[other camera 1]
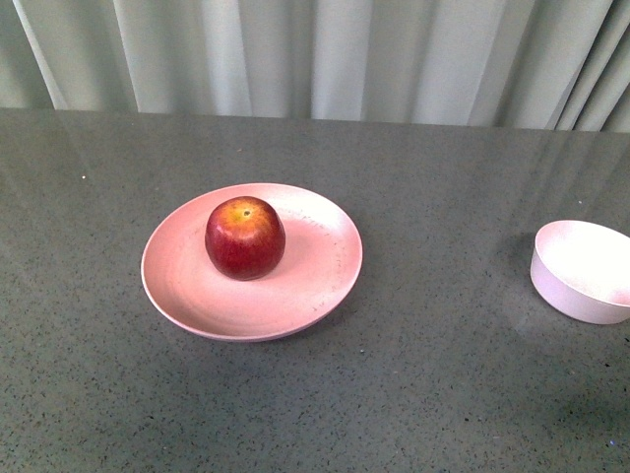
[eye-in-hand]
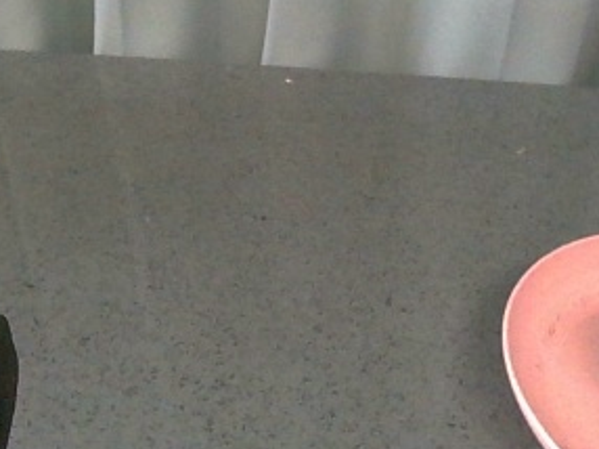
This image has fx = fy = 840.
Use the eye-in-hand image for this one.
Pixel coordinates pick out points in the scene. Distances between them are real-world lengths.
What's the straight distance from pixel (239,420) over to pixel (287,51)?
approximately 41.0 centimetres

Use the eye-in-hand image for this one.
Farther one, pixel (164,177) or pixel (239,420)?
pixel (164,177)

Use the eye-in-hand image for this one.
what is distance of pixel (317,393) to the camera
approximately 42.0 centimetres

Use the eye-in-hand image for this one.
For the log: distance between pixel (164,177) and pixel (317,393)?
approximately 23.0 centimetres

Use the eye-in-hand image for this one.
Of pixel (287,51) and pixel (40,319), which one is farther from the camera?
pixel (287,51)

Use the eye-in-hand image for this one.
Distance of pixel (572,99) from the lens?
approximately 71.0 centimetres

